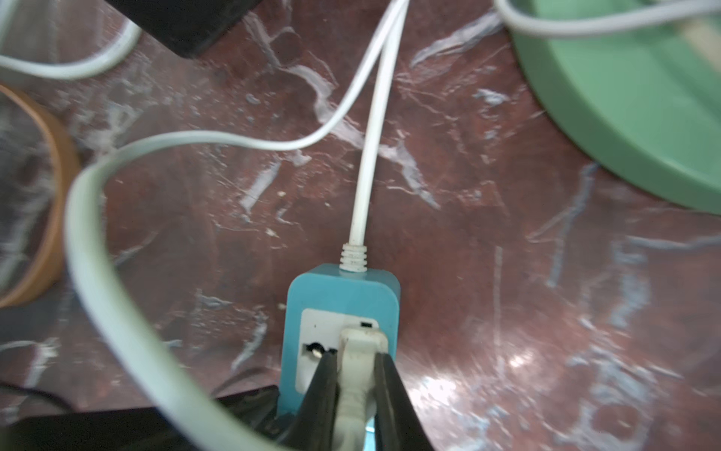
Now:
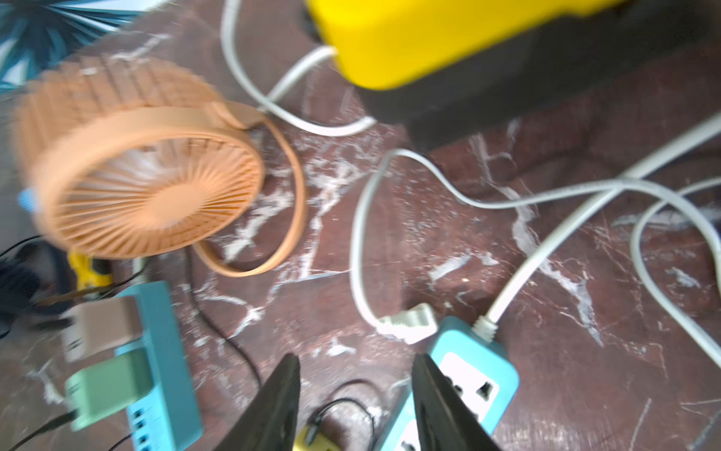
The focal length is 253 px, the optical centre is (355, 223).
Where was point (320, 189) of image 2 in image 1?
[94, 151]
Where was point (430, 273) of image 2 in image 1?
[243, 202]
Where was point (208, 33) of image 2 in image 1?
out of view
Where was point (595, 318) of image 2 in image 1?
[423, 179]
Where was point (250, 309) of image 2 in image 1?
[41, 347]
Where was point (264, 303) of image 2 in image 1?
[56, 331]
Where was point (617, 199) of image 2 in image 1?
[406, 35]
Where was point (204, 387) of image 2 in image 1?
out of view
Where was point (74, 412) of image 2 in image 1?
out of view
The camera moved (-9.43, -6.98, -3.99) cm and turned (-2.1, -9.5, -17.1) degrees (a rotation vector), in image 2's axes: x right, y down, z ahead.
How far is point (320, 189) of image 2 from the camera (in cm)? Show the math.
Match in image 1: (94, 151)
Lens distortion: small
With the camera's turn undone = (94, 151) rotated by (2.1, 9.5, 17.1) degrees = (194, 91)
Shift in x = 194 − 320 = -126 px
Pixels from centre = 194 − 355 = -161 px
Depth = (focal length × move right − pixels from centre × move ahead) / shift = (253 × (-9.43) − (-161) × (-3.99)) / (-126) = (-2385.79 − 642.39) / (-126) = -3028.18 / (-126) = 24.0 cm
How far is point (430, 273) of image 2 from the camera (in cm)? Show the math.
Match in image 1: (243, 202)
Lens distortion: small
With the camera's turn undone = (243, 202) rotated by (2.1, 9.5, 17.1) degrees = (301, 170)
Shift in x = 301 − 430 = -129 px
Pixels from centre = 301 − 355 = -54 px
Depth = (focal length × move right − pixels from centre × move ahead) / shift = (253 × (-9.43) − (-54) × (-3.99)) / (-129) = (-2385.79 − 215.46) / (-129) = -2601.25 / (-129) = 20.2 cm
